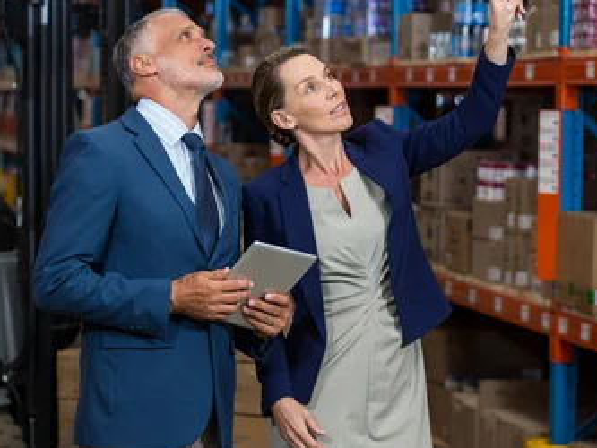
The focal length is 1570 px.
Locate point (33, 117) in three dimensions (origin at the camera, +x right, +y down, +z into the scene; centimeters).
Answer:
(-101, -41, 598)

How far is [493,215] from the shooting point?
6.30m

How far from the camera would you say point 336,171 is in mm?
3658

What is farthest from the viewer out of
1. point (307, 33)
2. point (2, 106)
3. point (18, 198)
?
point (2, 106)

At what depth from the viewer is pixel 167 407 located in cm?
322

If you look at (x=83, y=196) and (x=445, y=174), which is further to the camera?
(x=445, y=174)

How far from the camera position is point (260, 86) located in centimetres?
366

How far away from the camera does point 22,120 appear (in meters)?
6.04

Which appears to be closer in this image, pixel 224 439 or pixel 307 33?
pixel 224 439

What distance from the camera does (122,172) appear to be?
321 centimetres

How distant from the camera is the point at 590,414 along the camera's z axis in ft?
20.6

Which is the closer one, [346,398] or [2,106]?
[346,398]

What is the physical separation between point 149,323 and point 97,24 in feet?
11.1

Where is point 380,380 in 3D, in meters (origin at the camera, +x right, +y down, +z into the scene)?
(0.19, 0.36, 3.59)

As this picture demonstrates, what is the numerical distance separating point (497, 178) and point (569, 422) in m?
1.07

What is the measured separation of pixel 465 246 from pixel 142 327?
11.8 feet

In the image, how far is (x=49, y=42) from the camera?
5956 millimetres

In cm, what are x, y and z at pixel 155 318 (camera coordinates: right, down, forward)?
(-29, 19, 315)

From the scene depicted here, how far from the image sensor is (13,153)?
58.0 feet

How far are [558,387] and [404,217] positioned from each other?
225cm

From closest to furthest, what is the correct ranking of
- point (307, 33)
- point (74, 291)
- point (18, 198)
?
point (74, 291)
point (18, 198)
point (307, 33)

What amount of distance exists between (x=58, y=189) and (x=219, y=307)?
1.38 feet

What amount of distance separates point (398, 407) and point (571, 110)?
219 centimetres
